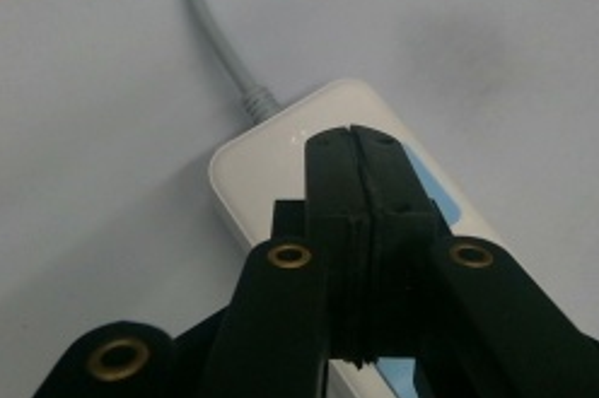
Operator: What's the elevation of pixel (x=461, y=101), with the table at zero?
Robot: About 0.0cm
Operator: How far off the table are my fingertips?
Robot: About 9.2cm
